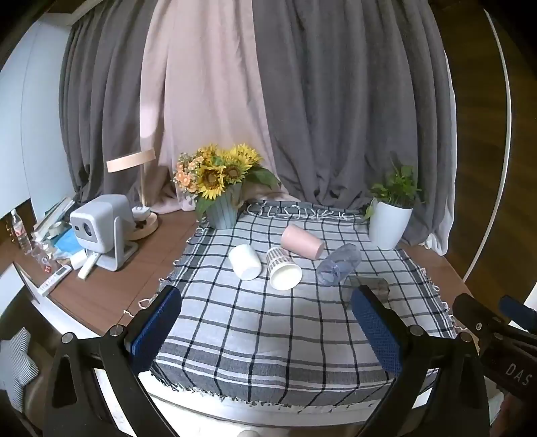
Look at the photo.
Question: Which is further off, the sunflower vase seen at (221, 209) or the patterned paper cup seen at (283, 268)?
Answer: The sunflower vase

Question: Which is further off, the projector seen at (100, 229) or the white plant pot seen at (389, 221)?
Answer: The white plant pot

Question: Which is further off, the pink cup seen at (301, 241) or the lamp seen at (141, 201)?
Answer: The lamp

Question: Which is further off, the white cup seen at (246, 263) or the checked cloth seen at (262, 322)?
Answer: The white cup

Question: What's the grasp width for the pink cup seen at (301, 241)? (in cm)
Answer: 7 cm

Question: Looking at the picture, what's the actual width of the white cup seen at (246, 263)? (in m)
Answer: 0.06 m

